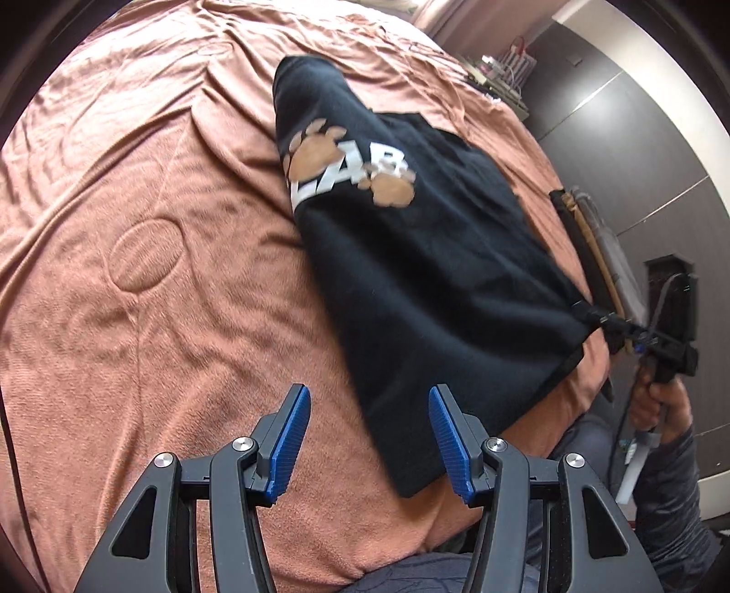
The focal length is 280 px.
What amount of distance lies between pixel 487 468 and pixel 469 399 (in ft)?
0.32

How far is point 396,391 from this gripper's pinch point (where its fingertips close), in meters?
0.04

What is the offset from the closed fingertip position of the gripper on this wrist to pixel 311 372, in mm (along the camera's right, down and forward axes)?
(-31, -3, 27)

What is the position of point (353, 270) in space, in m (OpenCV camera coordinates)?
(-0.007, -0.027, 0.163)

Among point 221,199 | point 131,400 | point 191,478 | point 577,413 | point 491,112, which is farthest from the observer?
point 491,112

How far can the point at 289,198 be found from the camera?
0.608 feet

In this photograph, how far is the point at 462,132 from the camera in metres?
0.37

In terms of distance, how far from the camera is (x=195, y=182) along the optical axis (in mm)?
160

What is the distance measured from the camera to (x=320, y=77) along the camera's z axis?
0.545 feet

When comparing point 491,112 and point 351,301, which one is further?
point 491,112

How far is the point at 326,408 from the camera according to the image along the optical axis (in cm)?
15.3

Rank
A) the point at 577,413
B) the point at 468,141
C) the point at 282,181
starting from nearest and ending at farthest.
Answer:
the point at 282,181, the point at 577,413, the point at 468,141

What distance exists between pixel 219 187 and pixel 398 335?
0.16 meters

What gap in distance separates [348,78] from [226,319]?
405 millimetres

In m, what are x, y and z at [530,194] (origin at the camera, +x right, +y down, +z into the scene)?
(0.297, -0.222, 0.410)

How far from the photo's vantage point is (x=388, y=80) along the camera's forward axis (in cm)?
34.6

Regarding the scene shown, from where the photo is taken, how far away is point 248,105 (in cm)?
20.6

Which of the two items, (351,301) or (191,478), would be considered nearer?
(191,478)

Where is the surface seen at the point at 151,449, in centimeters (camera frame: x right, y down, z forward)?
(-11.1, 6.8, 10.1)

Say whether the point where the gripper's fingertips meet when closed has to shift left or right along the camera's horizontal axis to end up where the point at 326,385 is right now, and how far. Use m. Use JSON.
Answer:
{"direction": "left", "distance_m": 0.023}

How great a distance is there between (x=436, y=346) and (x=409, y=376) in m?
0.02

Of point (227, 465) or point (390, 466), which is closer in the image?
point (227, 465)

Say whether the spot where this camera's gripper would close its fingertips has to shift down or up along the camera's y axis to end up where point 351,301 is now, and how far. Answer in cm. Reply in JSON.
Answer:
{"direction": "up", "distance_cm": 4.4}

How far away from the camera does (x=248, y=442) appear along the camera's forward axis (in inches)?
2.92

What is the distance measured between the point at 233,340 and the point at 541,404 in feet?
0.93

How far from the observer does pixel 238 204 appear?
6.69 inches

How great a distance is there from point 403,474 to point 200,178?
0.25 m
